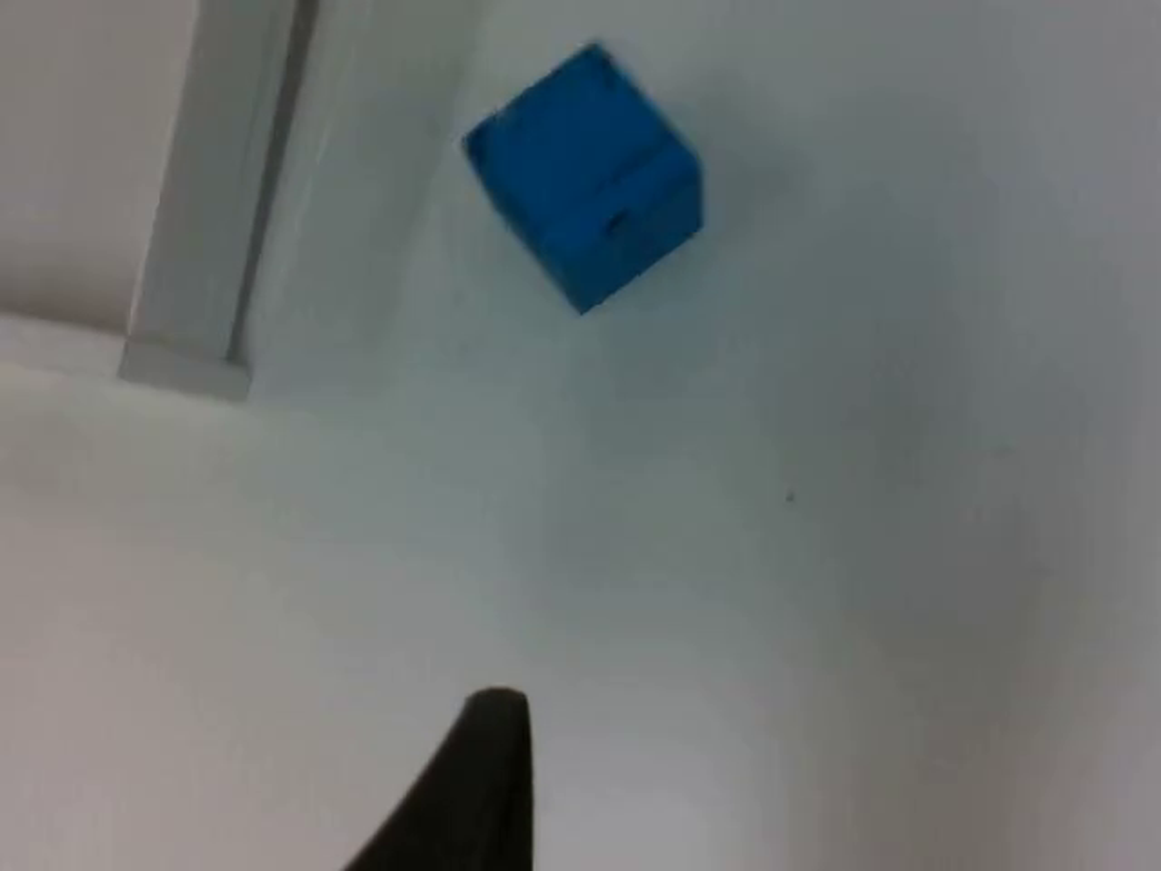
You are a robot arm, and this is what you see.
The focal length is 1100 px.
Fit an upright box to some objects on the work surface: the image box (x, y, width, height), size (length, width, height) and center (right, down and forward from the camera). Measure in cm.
blue cube: [464, 45, 238, 267], [5.0, 5.0, 4.8], [0.2, -7.0, 33.0] cm

